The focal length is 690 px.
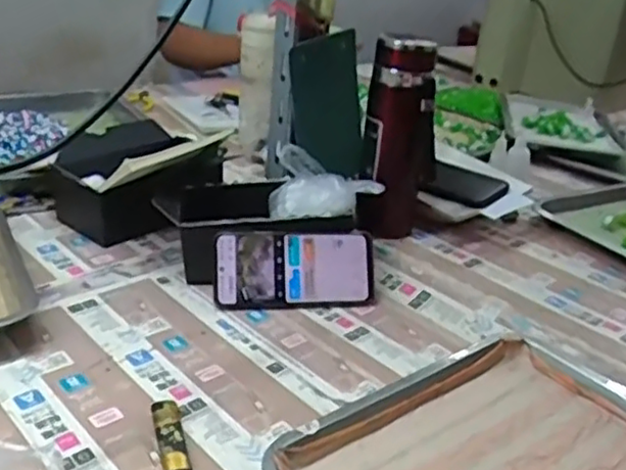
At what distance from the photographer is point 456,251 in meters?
0.770

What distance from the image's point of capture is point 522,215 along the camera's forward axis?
0.829m

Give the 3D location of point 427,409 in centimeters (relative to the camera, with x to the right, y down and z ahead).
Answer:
(9.5, 14.5, 57.5)

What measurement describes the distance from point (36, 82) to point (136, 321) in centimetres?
154.3

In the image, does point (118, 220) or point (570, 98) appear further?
point (570, 98)

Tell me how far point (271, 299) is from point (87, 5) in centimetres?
145.5

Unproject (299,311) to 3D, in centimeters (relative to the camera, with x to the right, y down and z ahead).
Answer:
(-1.3, 7.5, 69.0)

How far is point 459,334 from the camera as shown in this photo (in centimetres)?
66.8

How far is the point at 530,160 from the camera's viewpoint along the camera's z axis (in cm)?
92.4

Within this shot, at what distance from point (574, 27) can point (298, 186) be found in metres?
0.654

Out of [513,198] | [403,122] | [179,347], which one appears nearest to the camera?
[179,347]

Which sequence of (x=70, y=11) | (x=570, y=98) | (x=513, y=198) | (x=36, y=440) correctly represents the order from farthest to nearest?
(x=70, y=11) > (x=570, y=98) > (x=513, y=198) > (x=36, y=440)

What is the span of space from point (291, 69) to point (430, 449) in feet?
1.374

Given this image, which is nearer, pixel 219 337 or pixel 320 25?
pixel 219 337

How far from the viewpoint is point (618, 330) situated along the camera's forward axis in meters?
0.640

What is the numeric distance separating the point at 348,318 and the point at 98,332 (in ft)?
0.772

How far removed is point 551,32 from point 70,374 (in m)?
0.982

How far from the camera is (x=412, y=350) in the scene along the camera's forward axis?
64.1 centimetres

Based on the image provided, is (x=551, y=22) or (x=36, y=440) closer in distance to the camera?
(x=36, y=440)

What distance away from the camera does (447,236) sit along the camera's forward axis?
79.6cm

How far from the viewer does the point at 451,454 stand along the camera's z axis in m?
0.528

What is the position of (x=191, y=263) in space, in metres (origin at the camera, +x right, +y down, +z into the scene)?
(-0.122, 0.028, 0.706)

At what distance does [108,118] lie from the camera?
110.6 cm
